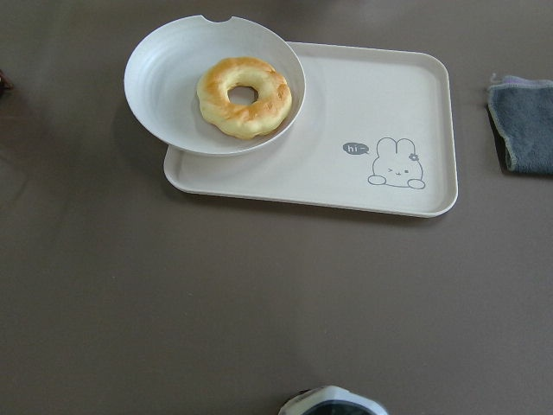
| range to point (520,24) (mm) | 524 |
| depth reading for point (6,270) (mm) | 387 |
| point (478,389) distance from viewpoint (mm) | 338 |
| dist point (6,270) to point (478,389) (mm) | 447 |
| depth reading for point (235,382) (mm) | 342 |
| nearest to cam (point (24,43)|point (25,279)) | point (25,279) |
